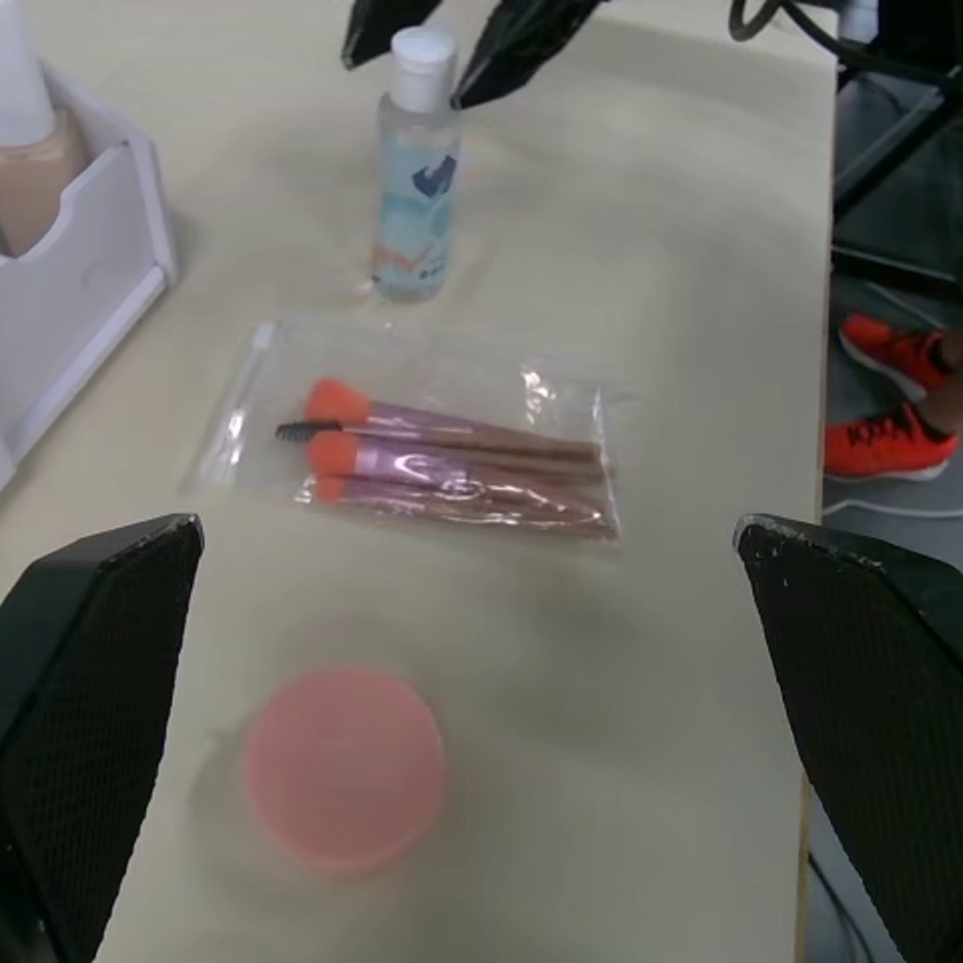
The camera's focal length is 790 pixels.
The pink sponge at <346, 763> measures 51 mm across.
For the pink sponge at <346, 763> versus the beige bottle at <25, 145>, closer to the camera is the pink sponge.
